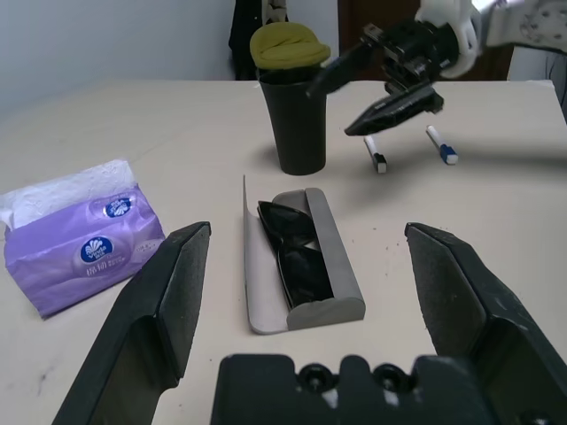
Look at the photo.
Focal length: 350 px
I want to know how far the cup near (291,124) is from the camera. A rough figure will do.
393 millimeters

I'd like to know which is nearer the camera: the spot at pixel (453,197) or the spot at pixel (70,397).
the spot at pixel (70,397)

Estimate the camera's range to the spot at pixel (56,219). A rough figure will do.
290 millimeters

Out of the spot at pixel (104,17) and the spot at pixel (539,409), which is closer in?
the spot at pixel (539,409)

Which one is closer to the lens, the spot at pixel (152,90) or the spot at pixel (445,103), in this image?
the spot at pixel (445,103)

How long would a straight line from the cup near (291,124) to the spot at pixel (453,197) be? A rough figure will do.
189 millimeters

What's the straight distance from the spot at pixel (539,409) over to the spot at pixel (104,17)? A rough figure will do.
1807 millimeters

